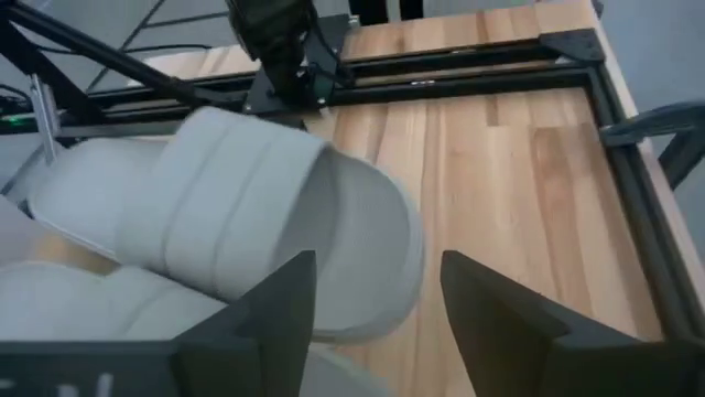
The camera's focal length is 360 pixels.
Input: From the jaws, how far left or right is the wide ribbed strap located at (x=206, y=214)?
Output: left 71 mm
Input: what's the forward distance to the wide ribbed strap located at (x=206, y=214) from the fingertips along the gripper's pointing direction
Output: approximately 46 mm
